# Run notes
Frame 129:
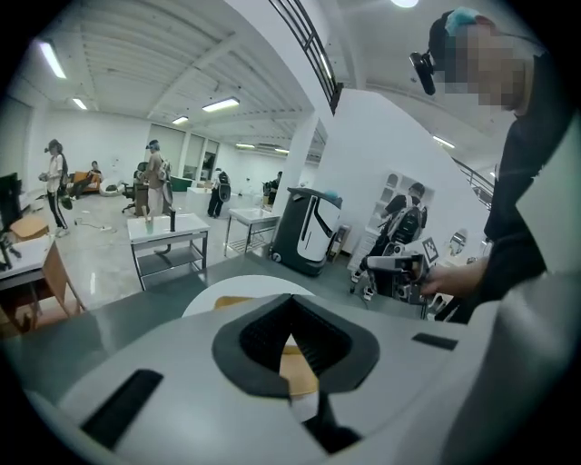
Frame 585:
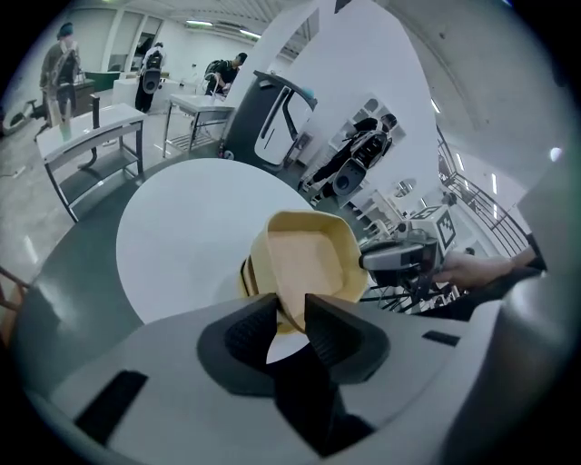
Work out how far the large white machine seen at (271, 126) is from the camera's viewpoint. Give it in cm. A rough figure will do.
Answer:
Around 116 centimeters
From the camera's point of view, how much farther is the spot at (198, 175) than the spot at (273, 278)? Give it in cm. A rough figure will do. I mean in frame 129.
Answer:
Around 448 centimeters
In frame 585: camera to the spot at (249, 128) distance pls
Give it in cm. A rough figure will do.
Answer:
Around 118 centimeters
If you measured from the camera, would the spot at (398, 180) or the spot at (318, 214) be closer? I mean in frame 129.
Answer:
The spot at (318, 214)
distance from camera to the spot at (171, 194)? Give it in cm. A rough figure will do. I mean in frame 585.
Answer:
Around 22 centimeters
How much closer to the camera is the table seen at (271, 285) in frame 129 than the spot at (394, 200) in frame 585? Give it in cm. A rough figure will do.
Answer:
211 centimeters
